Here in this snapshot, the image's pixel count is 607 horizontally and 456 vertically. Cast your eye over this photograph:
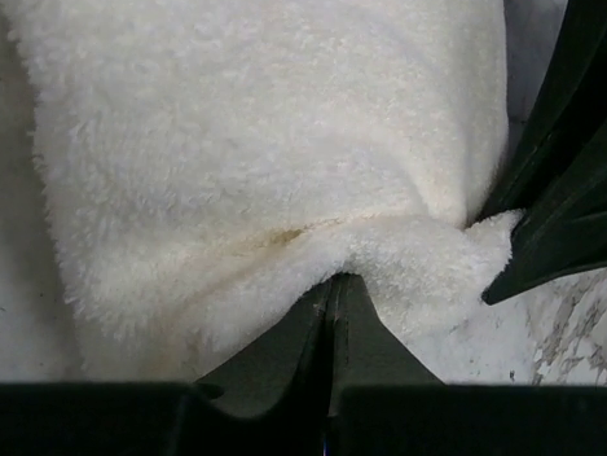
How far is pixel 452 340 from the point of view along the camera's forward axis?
0.680 feet

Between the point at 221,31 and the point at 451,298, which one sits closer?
the point at 221,31

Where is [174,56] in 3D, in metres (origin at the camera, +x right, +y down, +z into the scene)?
(-0.026, -0.036, 0.118)

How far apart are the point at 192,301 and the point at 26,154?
4.2 centimetres

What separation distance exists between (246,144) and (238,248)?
0.076 feet

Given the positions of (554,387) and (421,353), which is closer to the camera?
(554,387)

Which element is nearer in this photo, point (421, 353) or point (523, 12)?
point (421, 353)

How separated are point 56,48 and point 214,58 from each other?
0.032 meters

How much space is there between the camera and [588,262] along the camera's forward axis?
0.603 ft

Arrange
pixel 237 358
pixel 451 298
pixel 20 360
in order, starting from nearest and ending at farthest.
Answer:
pixel 237 358
pixel 20 360
pixel 451 298

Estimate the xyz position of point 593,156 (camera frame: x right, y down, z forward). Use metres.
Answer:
(0.088, -0.022, 0.162)

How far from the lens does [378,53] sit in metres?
0.152

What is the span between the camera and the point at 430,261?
0.147 metres

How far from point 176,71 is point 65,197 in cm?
3.4

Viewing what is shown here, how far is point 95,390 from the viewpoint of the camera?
35 mm

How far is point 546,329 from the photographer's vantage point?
0.260 metres

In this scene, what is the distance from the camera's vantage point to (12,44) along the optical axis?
10.7cm

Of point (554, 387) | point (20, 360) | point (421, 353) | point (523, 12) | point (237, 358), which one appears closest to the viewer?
point (554, 387)

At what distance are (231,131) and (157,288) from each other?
0.120 feet

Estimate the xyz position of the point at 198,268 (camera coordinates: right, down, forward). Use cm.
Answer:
(-2.2, 0.8, 12.1)

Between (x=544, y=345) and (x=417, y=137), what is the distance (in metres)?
0.152

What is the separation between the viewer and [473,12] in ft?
0.577

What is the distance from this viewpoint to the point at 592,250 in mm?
184
